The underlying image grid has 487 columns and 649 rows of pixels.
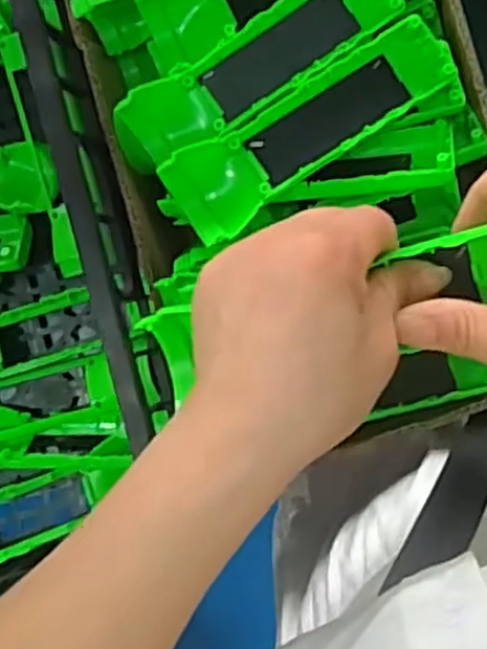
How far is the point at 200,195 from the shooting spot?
410 mm

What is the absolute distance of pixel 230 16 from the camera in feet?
1.43

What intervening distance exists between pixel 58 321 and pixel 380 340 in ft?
1.10

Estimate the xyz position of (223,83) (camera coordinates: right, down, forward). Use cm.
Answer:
(-1.1, -13.8, 42.6)

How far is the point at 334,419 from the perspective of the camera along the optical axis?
267 millimetres

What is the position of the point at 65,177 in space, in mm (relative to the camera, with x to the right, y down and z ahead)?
(-93, -80, 415)

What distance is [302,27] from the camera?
42.2 centimetres

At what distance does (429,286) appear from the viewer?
0.998 ft

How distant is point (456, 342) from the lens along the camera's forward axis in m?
0.29

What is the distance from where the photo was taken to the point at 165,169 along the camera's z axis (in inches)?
15.74

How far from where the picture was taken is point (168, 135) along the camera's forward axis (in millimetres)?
433

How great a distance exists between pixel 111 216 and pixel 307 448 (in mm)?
247

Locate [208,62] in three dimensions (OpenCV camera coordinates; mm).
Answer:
(-19, -147, 420)

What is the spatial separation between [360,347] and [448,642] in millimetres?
97

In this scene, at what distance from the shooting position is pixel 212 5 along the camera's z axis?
434 mm
